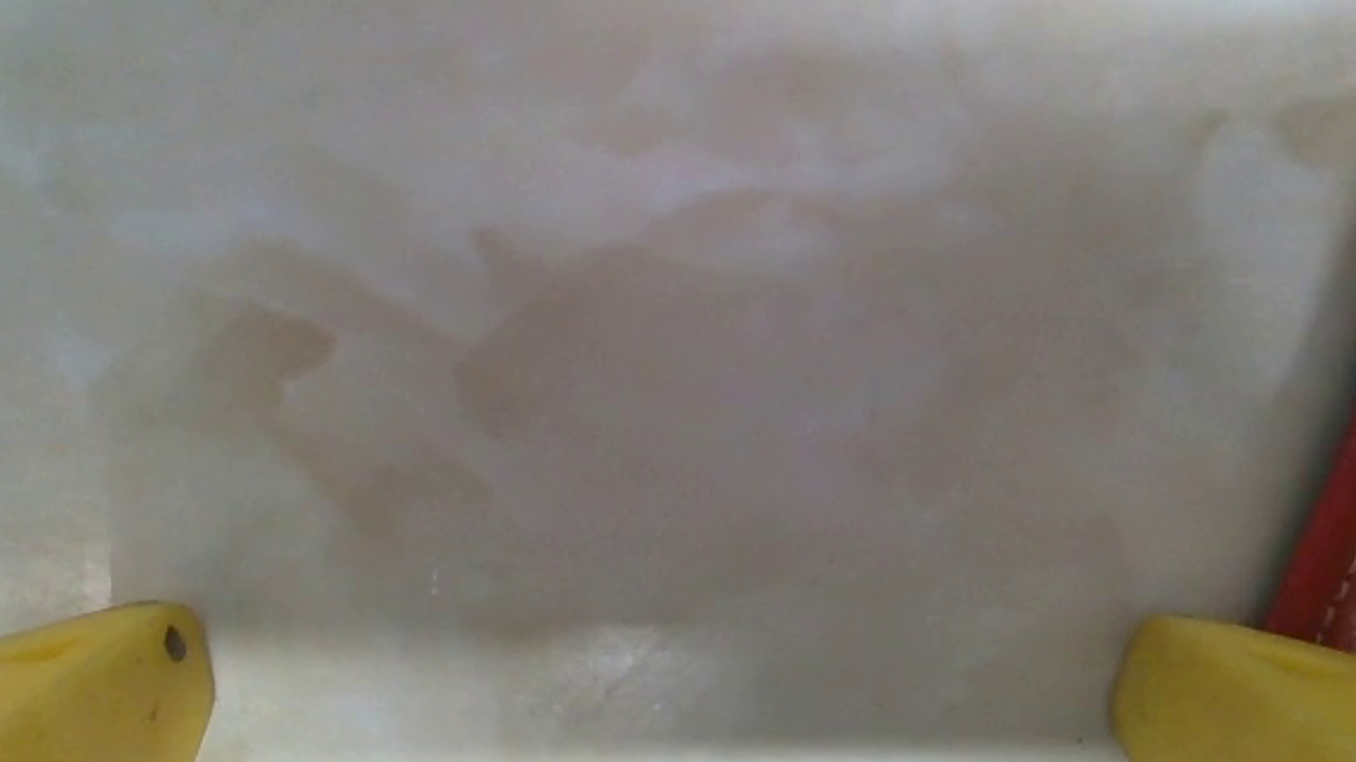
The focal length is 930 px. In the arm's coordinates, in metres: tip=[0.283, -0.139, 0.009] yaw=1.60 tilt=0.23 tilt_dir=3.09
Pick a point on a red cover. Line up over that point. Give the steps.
Red cover: at (1354, 593)
Spot straight below the gripper: (669, 658)
Gap right in the picture ≈ 0.062 m
Gap up in the picture ≈ 0.012 m
Picture right, in the arm's axes = (cos(yaw), sin(yaw)) = (cos(1.60), sin(1.60)) = (-0.029, 1.000)
Picture up, in the arm's axes = (-sin(yaw), cos(yaw)) = (-1.000, -0.029)
Move = gap right * picture right + gap up * picture up = 0.062 * (-0.029, 1.000) + 0.012 * (-1.000, -0.029) = (-0.014, 0.062) m
Target = tip + move = (0.283, -0.139) + (-0.014, 0.062) = (0.269, -0.077) m
Length of the move = sqrt((-0.014)^2 + 0.062^2) = 0.064 m
Lined up already (within 0.02 m)? 0.064 >= 0.02, so no
